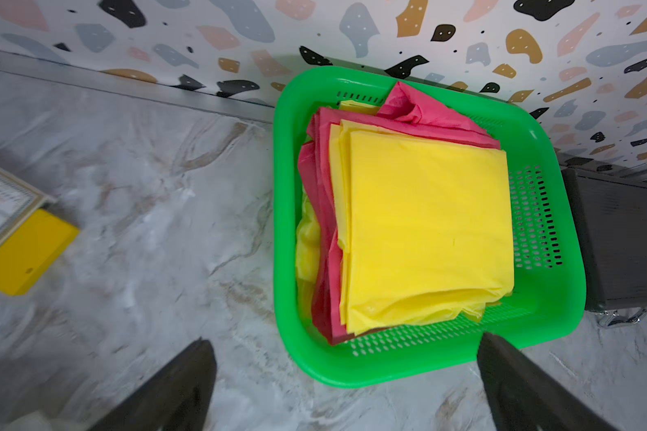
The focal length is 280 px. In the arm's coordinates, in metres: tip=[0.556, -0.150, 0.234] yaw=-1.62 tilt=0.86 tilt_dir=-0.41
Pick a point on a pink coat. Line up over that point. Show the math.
Pink coat: pixel (426, 115)
Spot straight below the gripper: (285, 317)
Gap right in the image ≈ 0.129 m
Gap up in the image ≈ 0.180 m
Image right, in the arm's axes = (cos(yaw), sin(yaw)) = (cos(-1.62), sin(-1.62)) = (-0.049, -0.999)
Image up, in the arm's axes = (-sin(yaw), cos(yaw)) = (0.999, -0.049)
Move = gap right * image right + gap up * image up = 0.129 * (-0.049, -0.999) + 0.180 * (0.999, -0.049) = (0.173, -0.138) m
Target = tip + move = (0.556, -0.150) + (0.173, -0.138) = (0.729, -0.288) m
Length of the move = sqrt(0.173^2 + (-0.138)^2) = 0.221 m
Lined up to begin with (within 0.02 m)? 0.221 >= 0.02, so no
